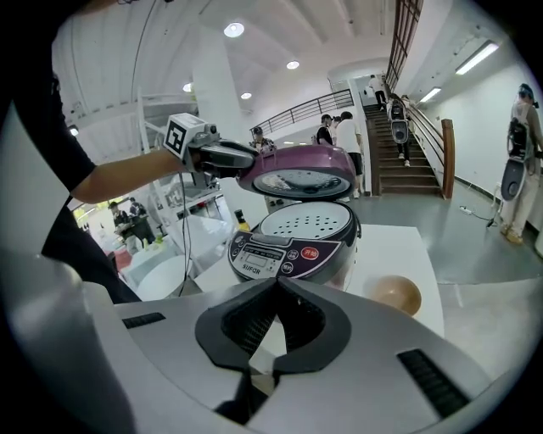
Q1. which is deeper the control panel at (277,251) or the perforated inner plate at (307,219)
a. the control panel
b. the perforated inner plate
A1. b

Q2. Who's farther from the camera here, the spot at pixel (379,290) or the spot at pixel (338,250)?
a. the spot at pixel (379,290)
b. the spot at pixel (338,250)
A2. a

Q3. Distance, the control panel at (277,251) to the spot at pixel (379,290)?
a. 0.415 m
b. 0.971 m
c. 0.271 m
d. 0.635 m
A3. c

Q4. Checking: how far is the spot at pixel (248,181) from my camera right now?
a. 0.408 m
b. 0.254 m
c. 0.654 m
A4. b

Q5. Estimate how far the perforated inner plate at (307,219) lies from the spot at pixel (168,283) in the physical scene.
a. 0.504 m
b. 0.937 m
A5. b

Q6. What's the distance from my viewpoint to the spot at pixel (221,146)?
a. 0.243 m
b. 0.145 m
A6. a

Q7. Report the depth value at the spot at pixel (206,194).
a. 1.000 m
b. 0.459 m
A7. a

